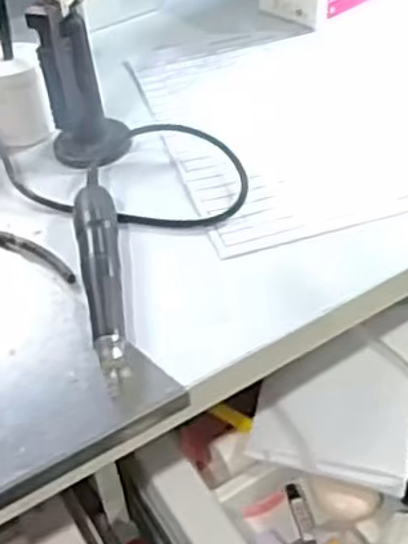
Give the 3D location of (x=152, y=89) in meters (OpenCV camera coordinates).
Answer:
(-0.046, -0.160, 0.679)

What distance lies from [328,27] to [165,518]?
1.542ft

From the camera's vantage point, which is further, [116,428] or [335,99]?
[335,99]

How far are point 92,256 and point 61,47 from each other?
159mm

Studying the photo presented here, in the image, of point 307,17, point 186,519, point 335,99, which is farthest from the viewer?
point 307,17

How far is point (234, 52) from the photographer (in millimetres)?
724

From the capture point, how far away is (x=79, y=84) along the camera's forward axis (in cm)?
56.0

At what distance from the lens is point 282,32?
29.37 inches

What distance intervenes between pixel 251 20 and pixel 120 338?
1.469ft

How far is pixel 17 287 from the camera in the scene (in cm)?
49.6

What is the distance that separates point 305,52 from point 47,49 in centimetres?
28.4

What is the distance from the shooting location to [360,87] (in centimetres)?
67.7

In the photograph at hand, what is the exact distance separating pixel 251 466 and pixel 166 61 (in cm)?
36.6

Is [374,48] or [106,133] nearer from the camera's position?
[106,133]

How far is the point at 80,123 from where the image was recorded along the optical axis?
57.1 cm

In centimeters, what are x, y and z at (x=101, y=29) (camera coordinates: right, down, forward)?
(-10.1, -24.0, 75.7)

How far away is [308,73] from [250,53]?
0.063 m

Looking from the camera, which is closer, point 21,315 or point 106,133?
point 21,315

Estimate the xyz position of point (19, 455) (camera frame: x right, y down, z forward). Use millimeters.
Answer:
(-93, 92, 401)

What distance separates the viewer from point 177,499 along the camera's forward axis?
21.11 inches

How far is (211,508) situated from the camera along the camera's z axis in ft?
1.731

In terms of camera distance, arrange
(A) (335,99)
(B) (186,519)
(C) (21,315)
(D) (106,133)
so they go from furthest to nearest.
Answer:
(A) (335,99), (D) (106,133), (B) (186,519), (C) (21,315)

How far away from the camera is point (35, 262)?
20.08 inches
